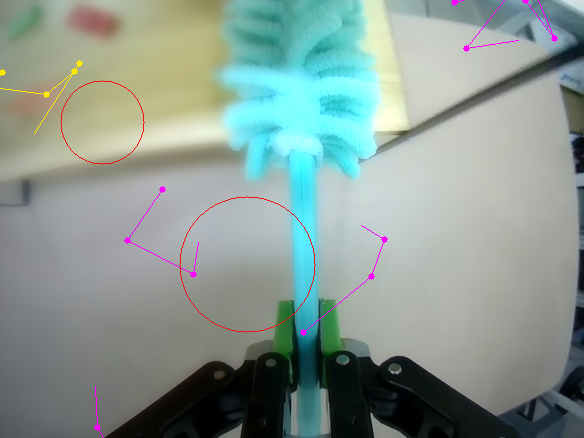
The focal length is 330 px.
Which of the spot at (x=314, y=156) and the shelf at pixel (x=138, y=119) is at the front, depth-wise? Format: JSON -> {"estimate": "spot at (x=314, y=156)"}
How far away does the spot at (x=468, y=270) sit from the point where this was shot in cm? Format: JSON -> {"estimate_cm": 38.3}
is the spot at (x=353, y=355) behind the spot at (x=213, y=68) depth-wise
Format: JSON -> {"estimate": false}
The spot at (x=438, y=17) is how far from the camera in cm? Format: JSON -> {"estimate_cm": 125.7}
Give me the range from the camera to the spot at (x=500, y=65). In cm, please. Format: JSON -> {"estimate_cm": 38.0}
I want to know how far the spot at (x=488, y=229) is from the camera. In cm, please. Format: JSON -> {"estimate_cm": 38.4}
